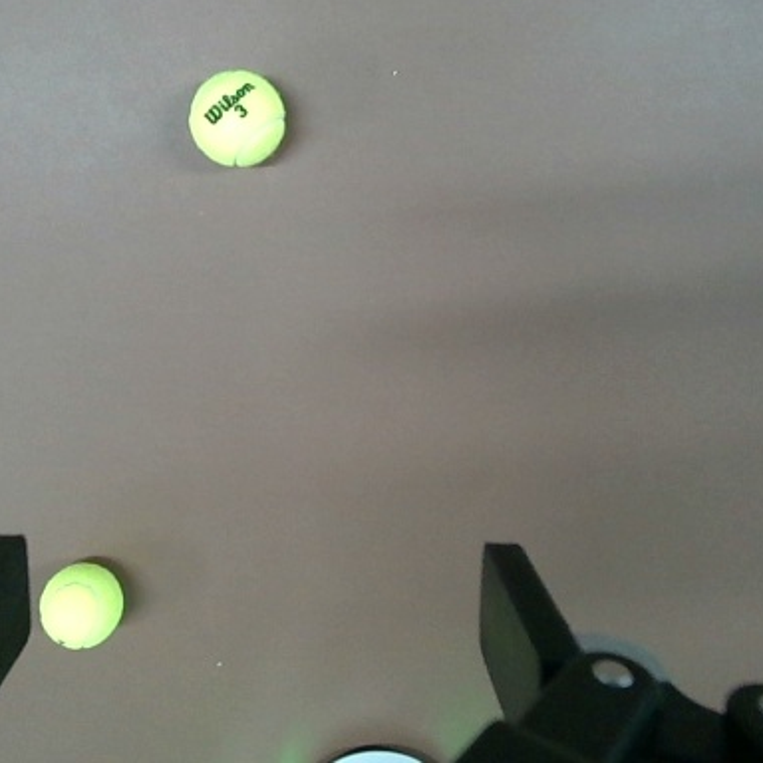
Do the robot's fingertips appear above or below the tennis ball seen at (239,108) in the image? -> below
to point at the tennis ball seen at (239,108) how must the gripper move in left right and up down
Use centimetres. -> left by 3.5 cm, up by 15.8 cm
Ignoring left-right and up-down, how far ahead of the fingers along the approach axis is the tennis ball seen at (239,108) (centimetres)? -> about 38.4 cm
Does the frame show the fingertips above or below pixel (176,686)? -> above
